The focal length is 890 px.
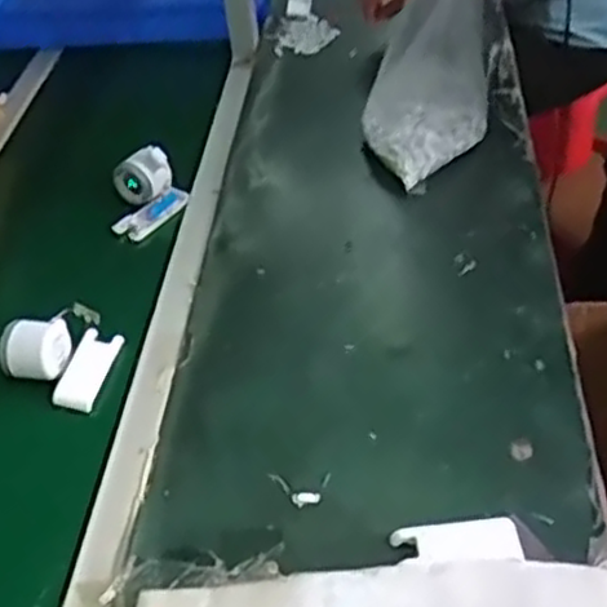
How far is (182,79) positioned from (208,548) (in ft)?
2.852

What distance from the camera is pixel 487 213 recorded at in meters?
1.083

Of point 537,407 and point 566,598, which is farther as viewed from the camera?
point 537,407

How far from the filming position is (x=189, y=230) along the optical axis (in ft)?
3.519

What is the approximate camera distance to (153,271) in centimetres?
102.4

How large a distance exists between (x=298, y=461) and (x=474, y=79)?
1.898 feet

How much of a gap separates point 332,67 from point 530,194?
437 millimetres

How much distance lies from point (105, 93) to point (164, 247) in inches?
17.64

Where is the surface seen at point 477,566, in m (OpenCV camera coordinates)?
(0.138, 0.209, 0.703)

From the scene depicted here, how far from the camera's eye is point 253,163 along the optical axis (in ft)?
3.835

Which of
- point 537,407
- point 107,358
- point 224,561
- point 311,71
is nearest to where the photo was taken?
point 224,561

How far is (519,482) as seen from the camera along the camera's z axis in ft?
2.556

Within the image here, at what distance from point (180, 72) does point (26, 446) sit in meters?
0.783

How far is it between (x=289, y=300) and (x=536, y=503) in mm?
345

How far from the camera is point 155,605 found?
2.290 ft

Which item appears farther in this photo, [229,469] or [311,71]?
[311,71]

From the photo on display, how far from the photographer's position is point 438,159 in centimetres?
112.6

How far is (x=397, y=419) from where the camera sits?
85.4cm

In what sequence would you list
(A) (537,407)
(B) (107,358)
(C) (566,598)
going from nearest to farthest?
(C) (566,598), (A) (537,407), (B) (107,358)

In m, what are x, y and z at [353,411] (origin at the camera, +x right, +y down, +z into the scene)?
(0.048, 0.104, 0.854)

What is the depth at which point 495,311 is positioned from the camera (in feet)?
3.134

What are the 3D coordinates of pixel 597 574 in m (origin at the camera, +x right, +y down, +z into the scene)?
(0.229, 0.211, 0.690)

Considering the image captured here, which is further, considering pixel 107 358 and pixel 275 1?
pixel 275 1
